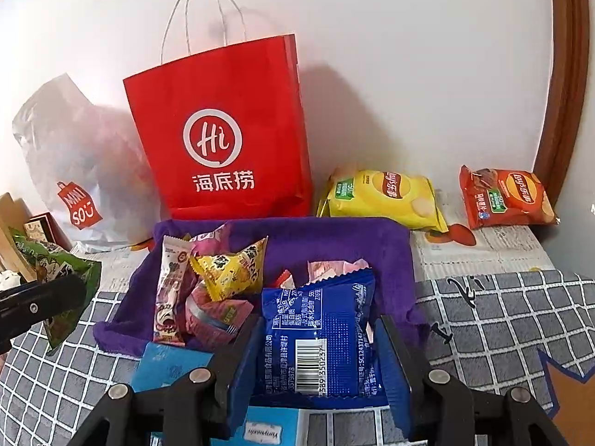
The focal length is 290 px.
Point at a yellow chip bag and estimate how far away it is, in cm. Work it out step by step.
Location: (405, 199)
Opposite edges: (328, 191), (436, 205)
Apparent size = sqrt((436 - 328)^2 + (205 - 191)^2) = 109 px
Actual size: about 16.3 cm
Depth = focal length * actual size / apparent size = 290 * 16.3 / 109 = 43.4 cm
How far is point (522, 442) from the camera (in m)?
0.045
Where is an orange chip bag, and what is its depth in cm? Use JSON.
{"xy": [497, 197], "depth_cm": 39.3}
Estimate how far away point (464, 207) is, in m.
0.449
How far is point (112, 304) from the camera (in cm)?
31.7
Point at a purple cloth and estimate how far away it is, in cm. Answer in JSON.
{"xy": [297, 240], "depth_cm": 38.5}
